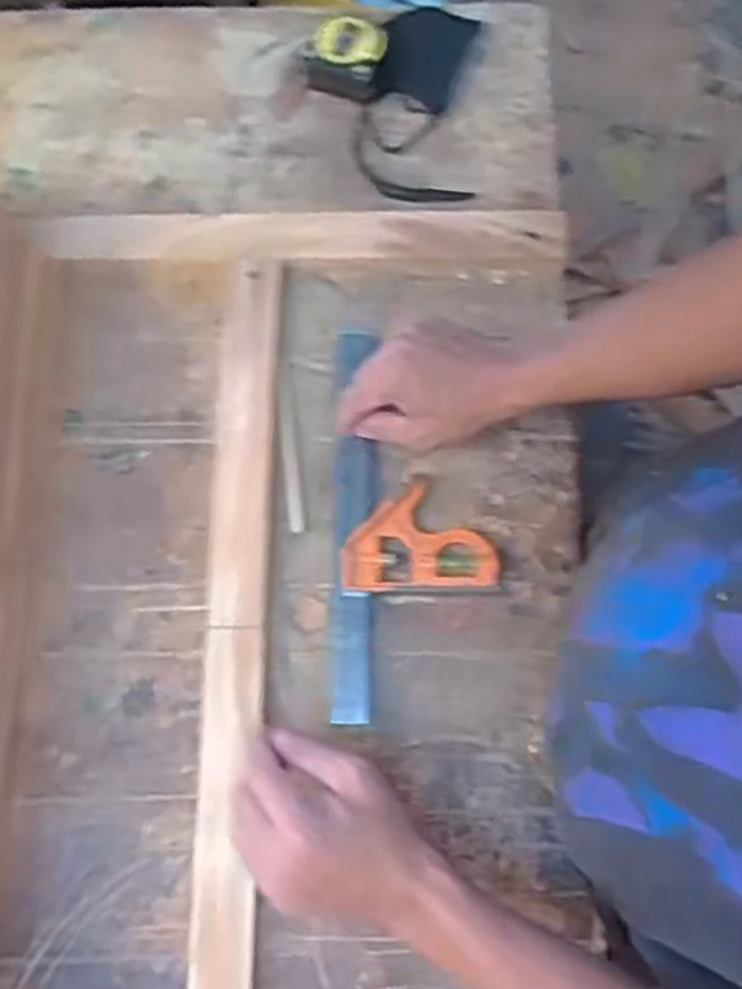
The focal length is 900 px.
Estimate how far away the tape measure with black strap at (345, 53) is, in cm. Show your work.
Endpoints: (354, 15), (334, 95)
Physical span ≈ 7.0 cm
Span in the image = √((354 - 334)² + (95 - 15)²) = 82 px
Distance from the camera = focal length · physical span / span in the image = 900 · 7.0 / 82 = 76.8 cm
